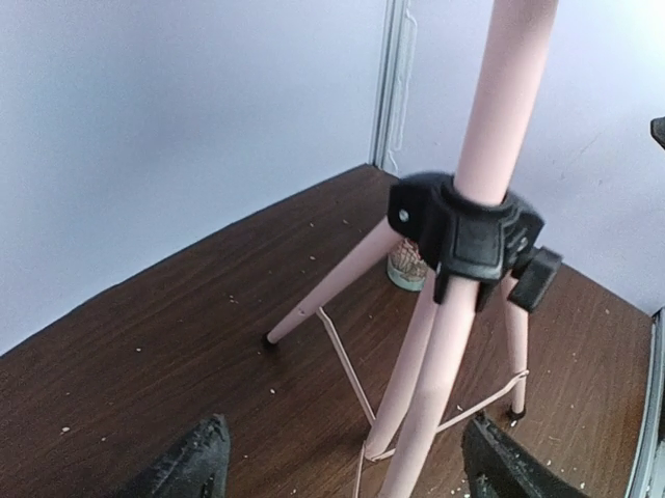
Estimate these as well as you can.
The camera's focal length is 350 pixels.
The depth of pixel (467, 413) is 34 centimeters.
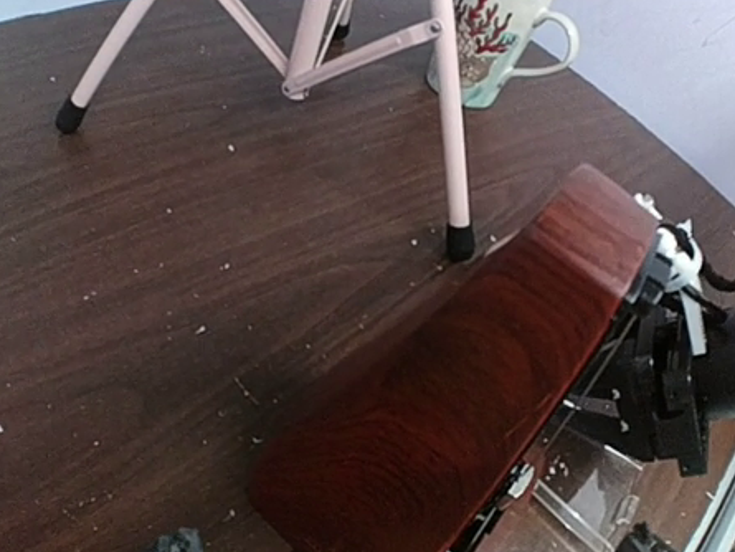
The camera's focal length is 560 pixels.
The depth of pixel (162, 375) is 27 centimeters.
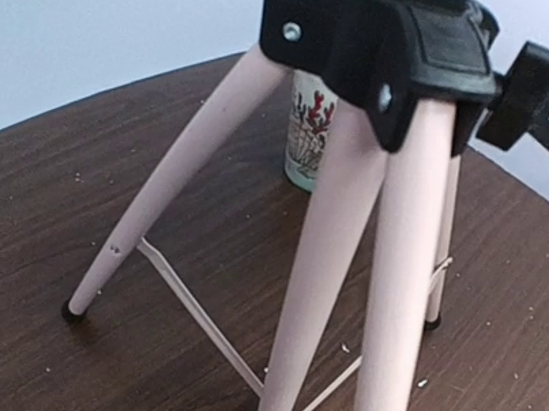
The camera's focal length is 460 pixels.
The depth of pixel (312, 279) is 17 centimeters.
